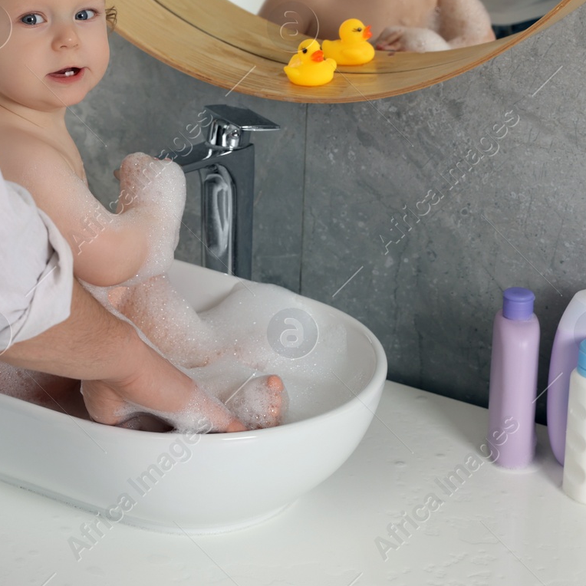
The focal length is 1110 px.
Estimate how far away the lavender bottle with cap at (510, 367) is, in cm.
108.2
